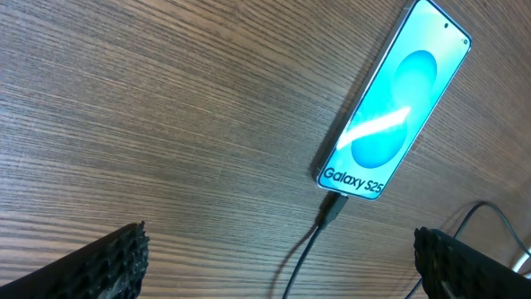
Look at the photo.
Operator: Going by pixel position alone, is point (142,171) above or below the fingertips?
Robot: above
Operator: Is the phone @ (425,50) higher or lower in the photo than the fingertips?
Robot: higher
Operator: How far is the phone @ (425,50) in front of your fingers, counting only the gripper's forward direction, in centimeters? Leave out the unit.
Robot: 13.7
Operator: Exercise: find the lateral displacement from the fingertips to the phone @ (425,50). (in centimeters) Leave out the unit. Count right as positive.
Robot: +9.6
